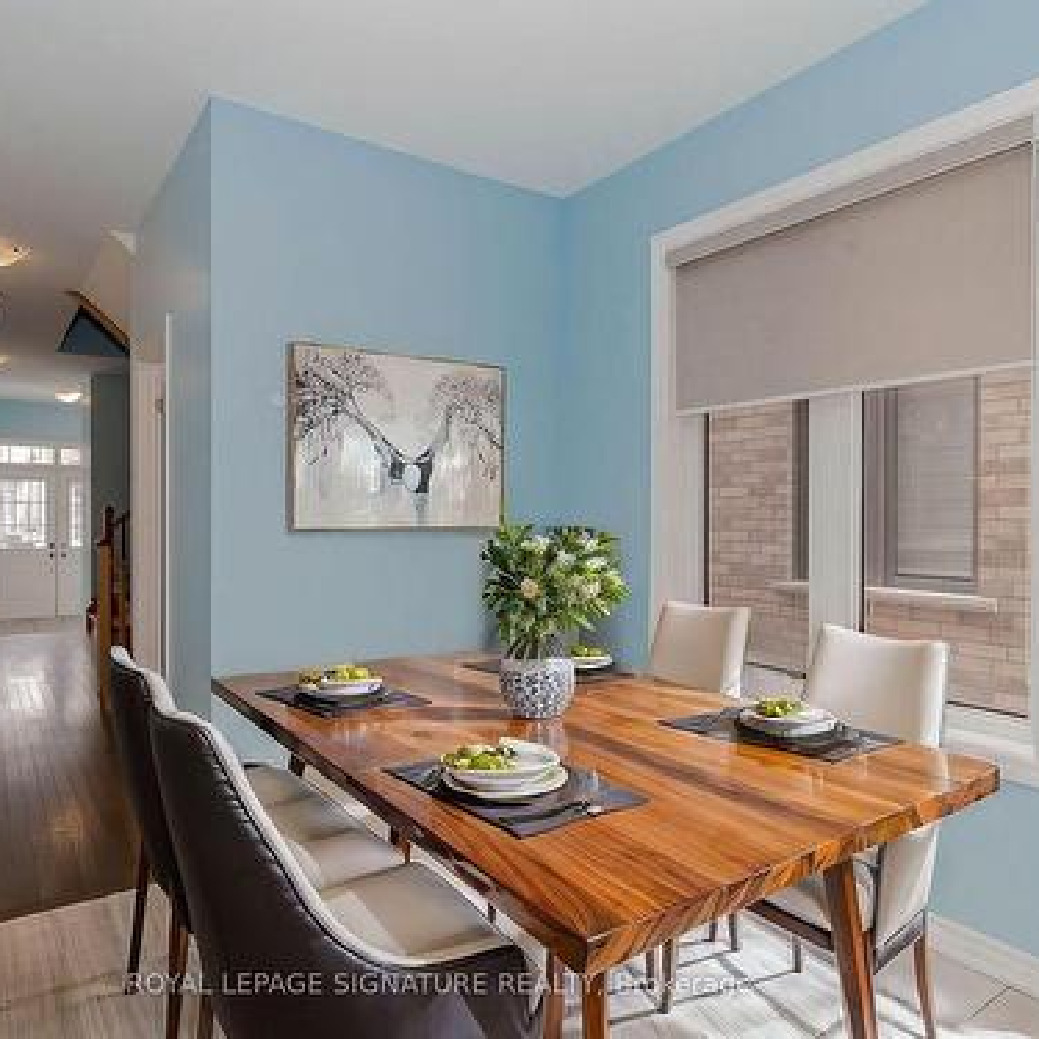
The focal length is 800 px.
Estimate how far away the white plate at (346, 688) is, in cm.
197.3
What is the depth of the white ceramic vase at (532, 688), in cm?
181.4
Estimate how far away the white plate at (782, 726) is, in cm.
163.0
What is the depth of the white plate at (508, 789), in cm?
130.5
